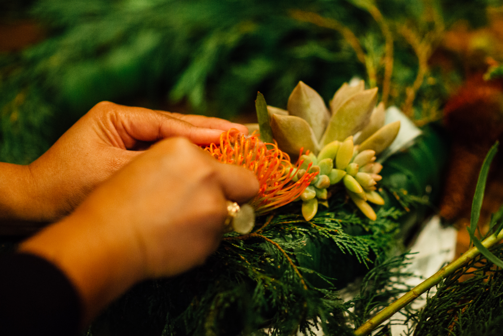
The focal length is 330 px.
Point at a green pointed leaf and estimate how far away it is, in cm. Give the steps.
Position in the image: (481, 187)
Endpoints: (470, 231), (496, 141)
Size in pixels = √((496 - 470)² + (231 - 141)²) = 94 px
True size ≈ 6.1 cm
Depth = focal length · true size / size in pixels = 330 · 6.1 / 94 = 21.4 cm
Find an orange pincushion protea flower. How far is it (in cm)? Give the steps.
Position in the image: (262, 168)
Endpoints: (220, 135), (298, 196)
Size in pixels = √((298 - 220)² + (196 - 135)²) = 99 px
True size ≈ 6.7 cm
Depth = focal length · true size / size in pixels = 330 · 6.7 / 99 = 22.3 cm
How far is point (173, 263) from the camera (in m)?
0.16
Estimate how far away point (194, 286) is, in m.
0.20
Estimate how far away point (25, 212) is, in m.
0.25
